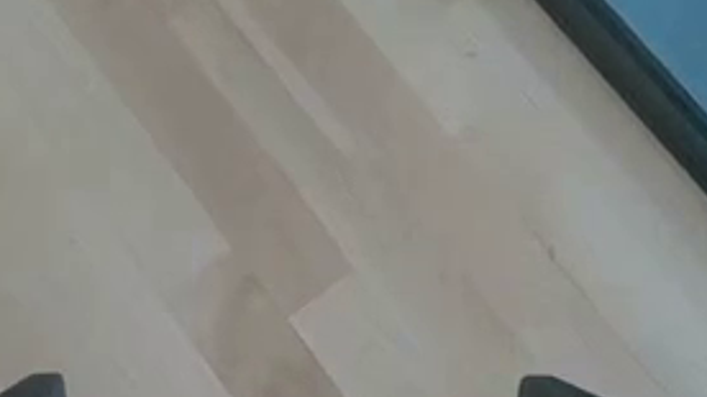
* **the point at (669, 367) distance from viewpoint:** 46.3 cm.
